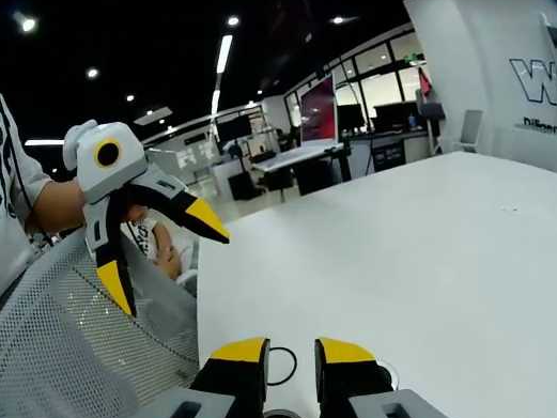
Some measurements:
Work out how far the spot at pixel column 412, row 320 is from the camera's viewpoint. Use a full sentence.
The depth at the spot at pixel column 412, row 320 is 174 mm.

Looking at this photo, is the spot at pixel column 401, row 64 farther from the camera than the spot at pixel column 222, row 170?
no

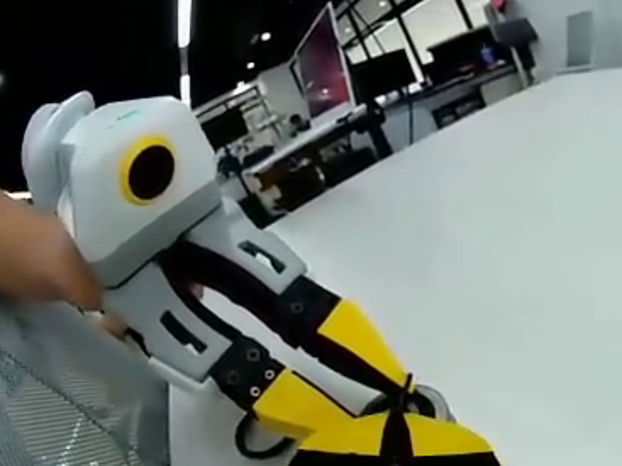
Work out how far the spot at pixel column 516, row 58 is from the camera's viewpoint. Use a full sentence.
The depth at the spot at pixel column 516, row 58 is 1880 mm.

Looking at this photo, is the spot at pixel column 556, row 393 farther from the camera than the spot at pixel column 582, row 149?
no

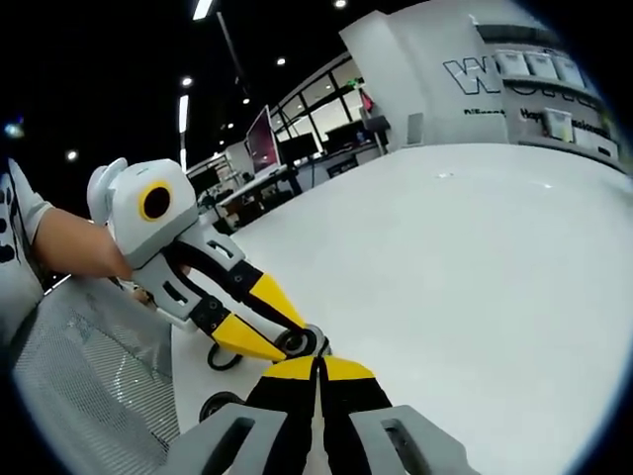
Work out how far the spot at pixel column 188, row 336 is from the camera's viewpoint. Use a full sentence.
The depth at the spot at pixel column 188, row 336 is 216 mm.

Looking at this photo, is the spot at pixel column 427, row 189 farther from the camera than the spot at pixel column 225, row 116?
no

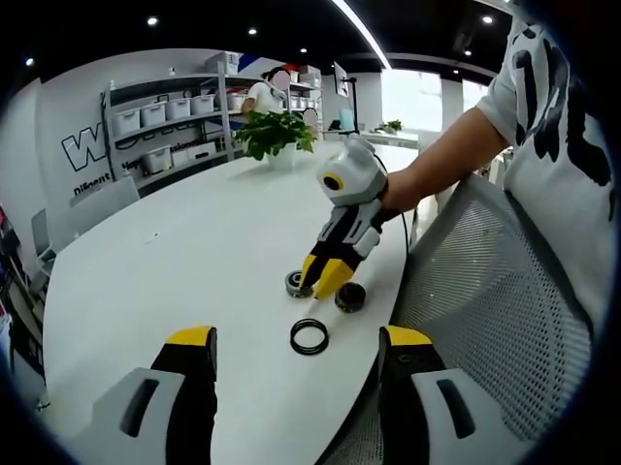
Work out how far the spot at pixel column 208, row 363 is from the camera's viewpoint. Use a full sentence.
The depth at the spot at pixel column 208, row 363 is 74 mm.

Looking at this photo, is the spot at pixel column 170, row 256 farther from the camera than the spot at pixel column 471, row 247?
yes

